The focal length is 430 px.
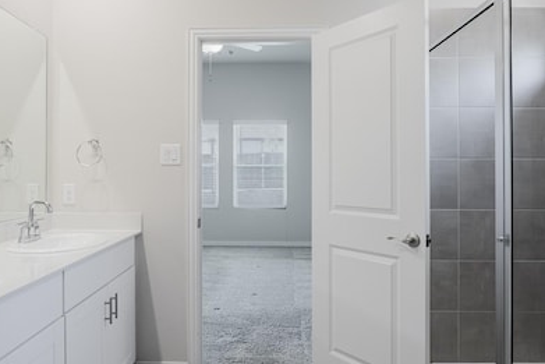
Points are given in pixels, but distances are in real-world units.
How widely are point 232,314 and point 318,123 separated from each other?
197cm

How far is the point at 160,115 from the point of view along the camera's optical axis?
249cm

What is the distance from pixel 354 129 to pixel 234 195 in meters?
4.82

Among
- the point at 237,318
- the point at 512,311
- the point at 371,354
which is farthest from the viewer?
the point at 237,318

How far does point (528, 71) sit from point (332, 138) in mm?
963

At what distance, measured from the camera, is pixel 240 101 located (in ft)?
22.2

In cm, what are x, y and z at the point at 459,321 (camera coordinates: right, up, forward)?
(101, -76, 243)

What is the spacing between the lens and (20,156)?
7.14 feet

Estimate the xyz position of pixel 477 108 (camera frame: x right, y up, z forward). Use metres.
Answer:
(1.06, 0.38, 2.28)

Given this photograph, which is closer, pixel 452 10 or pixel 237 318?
pixel 452 10

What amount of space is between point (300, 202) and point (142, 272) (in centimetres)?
454

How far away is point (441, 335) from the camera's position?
8.01 feet

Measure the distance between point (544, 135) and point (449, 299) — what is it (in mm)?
975

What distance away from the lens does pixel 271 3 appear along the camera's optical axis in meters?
2.50

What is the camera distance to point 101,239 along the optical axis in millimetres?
2177

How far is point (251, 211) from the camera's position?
6.92 metres

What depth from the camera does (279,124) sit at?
681 centimetres

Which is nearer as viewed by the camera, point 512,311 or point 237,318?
point 512,311

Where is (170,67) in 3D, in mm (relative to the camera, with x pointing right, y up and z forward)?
(-600, 672, 2485)

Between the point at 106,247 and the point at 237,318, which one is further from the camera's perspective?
the point at 237,318

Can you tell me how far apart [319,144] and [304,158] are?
4.44 meters

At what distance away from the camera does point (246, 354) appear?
2793 millimetres

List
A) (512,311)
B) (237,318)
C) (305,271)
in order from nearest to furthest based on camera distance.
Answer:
(512,311), (237,318), (305,271)
